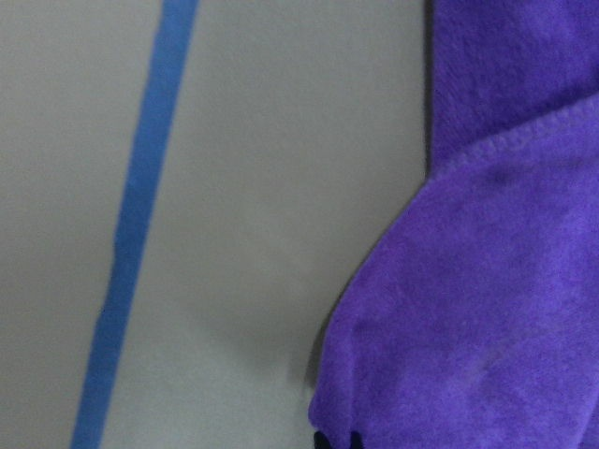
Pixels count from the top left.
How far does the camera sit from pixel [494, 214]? Its depth is about 6.3 inches.
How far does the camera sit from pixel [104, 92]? Its depth is about 5.2 inches.
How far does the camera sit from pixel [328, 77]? Its depth is about 5.5 inches.
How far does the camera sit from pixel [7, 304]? Its depth is about 5.7 inches.
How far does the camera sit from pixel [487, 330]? Its depth is about 6.6 inches.
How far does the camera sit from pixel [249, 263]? Its depth is about 6.0 inches.
